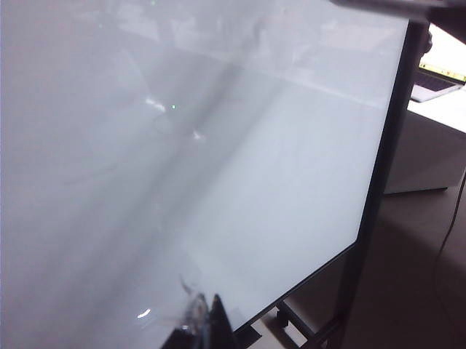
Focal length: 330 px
Tell me the sideways distance I'd have to cover to line up with the whiteboard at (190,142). Use inches.
Answer:
left by 1.7 inches
How far ahead of the fingertips is the whiteboard, measured along the gripper's pointing direction? Use inches.
Answer:
about 9.7 inches
